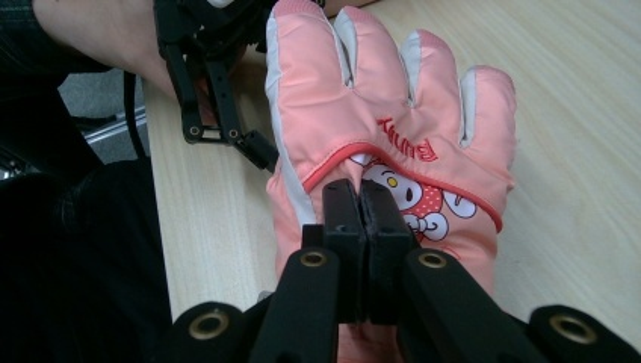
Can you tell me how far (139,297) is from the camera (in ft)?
0.914

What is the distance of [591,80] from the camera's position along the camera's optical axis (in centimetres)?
22.5

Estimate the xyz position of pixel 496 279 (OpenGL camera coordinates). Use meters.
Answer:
(0.096, -0.053, -0.178)

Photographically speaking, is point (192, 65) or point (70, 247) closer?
point (192, 65)

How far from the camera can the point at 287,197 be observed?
129 mm

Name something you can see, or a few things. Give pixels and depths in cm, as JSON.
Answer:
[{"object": "pink glove", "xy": [393, 129], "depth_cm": 12.2}]

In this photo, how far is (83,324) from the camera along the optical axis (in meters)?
0.263

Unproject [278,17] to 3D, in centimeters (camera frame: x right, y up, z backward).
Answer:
(-1.7, 6.9, -13.8)

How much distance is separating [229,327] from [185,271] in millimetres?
176

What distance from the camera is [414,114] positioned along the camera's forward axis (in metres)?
0.131

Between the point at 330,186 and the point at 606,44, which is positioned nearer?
the point at 330,186

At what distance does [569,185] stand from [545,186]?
0.044ft

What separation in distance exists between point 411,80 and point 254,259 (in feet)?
0.456

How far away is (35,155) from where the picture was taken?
0.329m

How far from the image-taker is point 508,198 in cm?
19.7

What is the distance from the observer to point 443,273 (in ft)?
0.212

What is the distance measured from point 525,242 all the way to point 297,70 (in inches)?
6.24

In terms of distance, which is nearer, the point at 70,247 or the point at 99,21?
the point at 99,21
